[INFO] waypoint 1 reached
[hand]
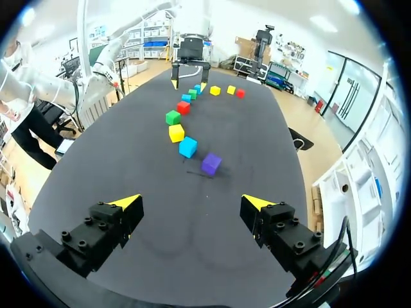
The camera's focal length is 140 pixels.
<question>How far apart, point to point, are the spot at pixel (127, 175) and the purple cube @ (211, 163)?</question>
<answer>I get 18.0 centimetres.</answer>
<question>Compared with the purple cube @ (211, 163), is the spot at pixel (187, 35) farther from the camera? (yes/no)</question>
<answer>Yes.</answer>
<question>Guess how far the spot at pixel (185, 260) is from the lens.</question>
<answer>16.6 centimetres from the camera.</answer>
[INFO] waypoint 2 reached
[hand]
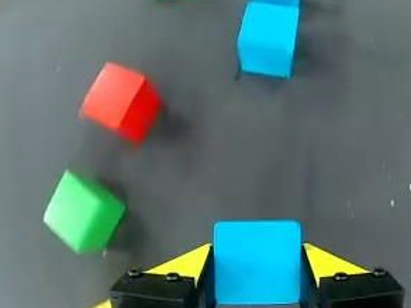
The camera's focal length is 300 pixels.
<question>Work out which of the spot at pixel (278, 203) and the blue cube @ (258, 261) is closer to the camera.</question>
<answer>The closer one is the blue cube @ (258, 261).</answer>
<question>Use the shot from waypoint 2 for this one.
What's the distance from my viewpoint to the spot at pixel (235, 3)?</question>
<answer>It's about 18.7 centimetres away.</answer>
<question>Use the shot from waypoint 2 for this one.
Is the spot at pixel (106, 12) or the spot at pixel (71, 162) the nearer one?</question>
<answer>The spot at pixel (71, 162), I think.</answer>
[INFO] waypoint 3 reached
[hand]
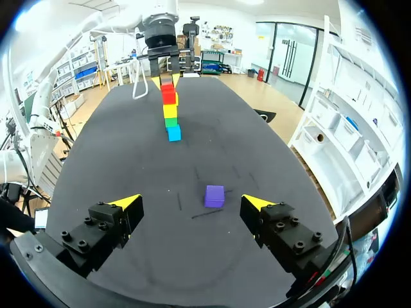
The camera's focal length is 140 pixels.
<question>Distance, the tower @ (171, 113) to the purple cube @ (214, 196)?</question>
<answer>About 20.9 centimetres, straight-line.</answer>
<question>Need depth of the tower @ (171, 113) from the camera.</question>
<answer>The tower @ (171, 113) sits about 30.8 centimetres away.</answer>
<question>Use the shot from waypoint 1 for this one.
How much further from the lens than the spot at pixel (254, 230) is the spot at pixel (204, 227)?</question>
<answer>About 13.4 centimetres.</answer>
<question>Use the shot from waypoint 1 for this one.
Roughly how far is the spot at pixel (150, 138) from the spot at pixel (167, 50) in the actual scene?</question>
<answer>Looks like 401.5 centimetres.</answer>
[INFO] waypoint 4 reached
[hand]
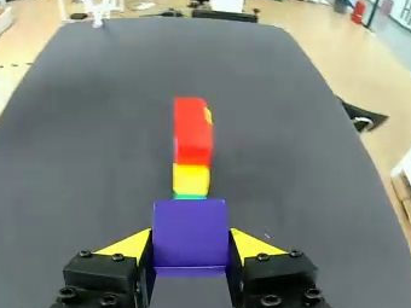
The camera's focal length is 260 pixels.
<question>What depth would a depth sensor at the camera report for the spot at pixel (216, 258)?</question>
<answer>The spot at pixel (216, 258) sits about 10.2 centimetres away.</answer>
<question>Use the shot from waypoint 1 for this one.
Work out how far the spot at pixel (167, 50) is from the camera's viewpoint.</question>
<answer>Its depth is about 307.5 centimetres.</answer>
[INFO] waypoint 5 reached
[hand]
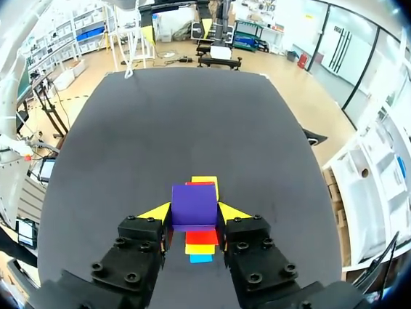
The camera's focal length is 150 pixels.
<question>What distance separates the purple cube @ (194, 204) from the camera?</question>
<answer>Close to 11.1 centimetres.</answer>
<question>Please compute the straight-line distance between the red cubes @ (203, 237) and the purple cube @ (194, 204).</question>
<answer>Roughly 5.2 centimetres in a straight line.</answer>
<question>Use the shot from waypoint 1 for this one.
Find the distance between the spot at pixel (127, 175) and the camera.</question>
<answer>It's about 26.0 centimetres away.</answer>
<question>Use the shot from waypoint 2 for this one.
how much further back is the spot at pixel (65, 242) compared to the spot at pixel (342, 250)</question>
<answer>The spot at pixel (65, 242) sits 3.7 centimetres further back.</answer>
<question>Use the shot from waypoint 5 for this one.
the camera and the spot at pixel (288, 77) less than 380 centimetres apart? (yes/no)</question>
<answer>Yes.</answer>
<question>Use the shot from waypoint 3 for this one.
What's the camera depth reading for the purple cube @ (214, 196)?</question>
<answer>It's 20.8 centimetres away.</answer>
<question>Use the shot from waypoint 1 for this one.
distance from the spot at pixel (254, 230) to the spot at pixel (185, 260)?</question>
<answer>Somewhere around 16.5 centimetres.</answer>
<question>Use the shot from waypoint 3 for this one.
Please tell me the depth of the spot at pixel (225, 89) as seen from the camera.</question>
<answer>64.0 centimetres or so.</answer>
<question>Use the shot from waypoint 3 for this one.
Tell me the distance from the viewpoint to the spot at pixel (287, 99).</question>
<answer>Roughly 271.4 centimetres from the viewpoint.</answer>
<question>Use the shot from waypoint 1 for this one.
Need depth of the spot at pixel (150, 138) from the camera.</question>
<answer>33.6 centimetres or so.</answer>
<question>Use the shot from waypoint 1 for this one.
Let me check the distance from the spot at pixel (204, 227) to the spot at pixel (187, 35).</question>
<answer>Best guess: 51.2 centimetres.</answer>
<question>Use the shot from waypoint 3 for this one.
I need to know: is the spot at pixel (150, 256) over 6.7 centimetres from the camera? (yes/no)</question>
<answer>Yes.</answer>
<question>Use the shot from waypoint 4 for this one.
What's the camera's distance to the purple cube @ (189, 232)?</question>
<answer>10.7 centimetres, roughly.</answer>
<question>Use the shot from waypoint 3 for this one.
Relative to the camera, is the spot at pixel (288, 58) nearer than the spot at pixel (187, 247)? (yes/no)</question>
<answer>No.</answer>
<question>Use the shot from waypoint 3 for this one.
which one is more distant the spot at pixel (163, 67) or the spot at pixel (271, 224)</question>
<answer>The spot at pixel (163, 67) is the farther one.</answer>
